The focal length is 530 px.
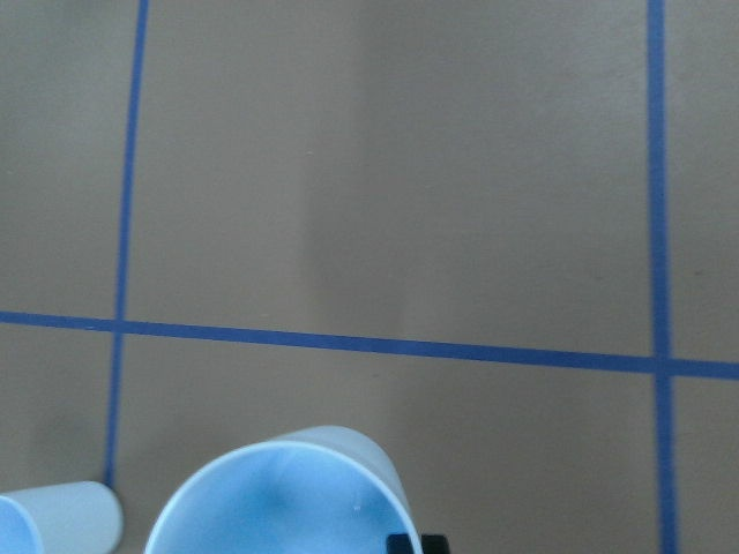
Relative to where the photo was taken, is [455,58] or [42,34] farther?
[42,34]

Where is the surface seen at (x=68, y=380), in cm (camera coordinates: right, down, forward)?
(-24.7, 8.6, 43.5)

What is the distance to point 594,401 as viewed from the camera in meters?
0.324

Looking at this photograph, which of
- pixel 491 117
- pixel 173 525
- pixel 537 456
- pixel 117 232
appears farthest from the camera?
pixel 117 232

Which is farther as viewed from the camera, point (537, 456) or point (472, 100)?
point (472, 100)

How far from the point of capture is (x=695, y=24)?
0.332 meters

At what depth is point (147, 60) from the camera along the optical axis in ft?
1.473

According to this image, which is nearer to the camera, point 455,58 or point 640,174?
point 640,174

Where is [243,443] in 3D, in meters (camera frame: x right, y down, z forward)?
(-0.092, 0.122, 0.386)

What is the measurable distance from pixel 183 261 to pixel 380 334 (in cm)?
16.9

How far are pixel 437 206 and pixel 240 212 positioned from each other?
0.150 meters

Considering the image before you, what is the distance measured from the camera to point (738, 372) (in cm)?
30.4

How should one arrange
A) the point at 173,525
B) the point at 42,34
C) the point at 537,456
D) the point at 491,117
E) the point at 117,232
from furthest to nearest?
the point at 42,34 > the point at 117,232 > the point at 491,117 > the point at 537,456 > the point at 173,525

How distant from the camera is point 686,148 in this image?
0.325 meters

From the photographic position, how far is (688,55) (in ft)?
1.085

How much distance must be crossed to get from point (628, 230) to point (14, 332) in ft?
1.605

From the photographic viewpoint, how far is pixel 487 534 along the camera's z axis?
1.091 ft

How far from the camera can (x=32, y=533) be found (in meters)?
0.371

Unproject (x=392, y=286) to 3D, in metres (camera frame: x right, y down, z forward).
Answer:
(0.015, 0.008, 0.367)

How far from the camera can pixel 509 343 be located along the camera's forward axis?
1.121ft

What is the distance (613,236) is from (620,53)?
119 mm

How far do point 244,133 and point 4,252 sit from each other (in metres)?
0.250

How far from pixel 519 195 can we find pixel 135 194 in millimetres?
303
